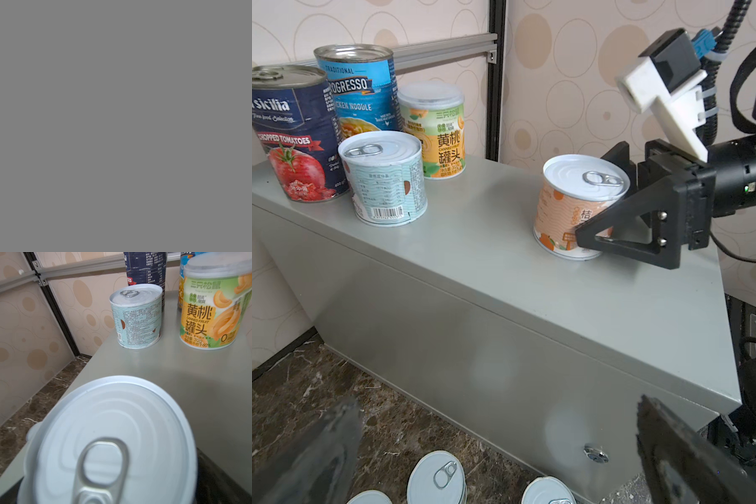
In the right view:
How much more forward travel do the fingers need to be level with the orange can at [569, 205]? 15.9 centimeters from the fingertips.
lateral delta fingertips to the orange can at [569, 205] From here, 5.9 centimeters to the right.
To point directly at the orange can at [569, 205], which way does the arm need to shift in the wrist camera view, upward or downward? Up.
